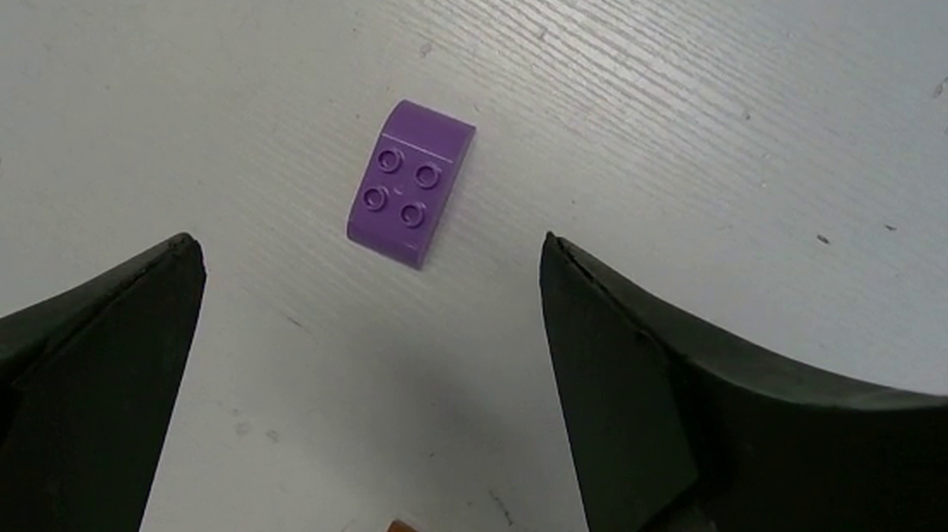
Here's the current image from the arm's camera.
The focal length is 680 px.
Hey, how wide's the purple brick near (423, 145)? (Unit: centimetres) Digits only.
3.3

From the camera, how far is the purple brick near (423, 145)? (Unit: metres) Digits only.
0.259

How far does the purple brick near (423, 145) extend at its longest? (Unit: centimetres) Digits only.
6.0

